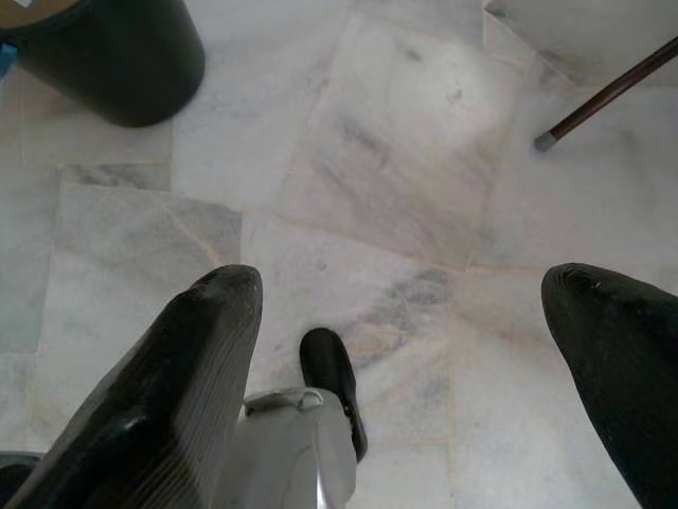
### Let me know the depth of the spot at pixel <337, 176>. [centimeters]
~69.7 centimeters

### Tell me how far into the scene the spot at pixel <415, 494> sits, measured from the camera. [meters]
~0.611 meters

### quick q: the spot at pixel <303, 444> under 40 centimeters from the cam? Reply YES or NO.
YES

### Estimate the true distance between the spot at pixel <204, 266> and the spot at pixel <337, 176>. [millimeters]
~257 millimeters

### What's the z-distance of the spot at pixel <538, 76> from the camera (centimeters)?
~71.0 centimeters

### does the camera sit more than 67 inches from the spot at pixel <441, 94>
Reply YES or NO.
NO

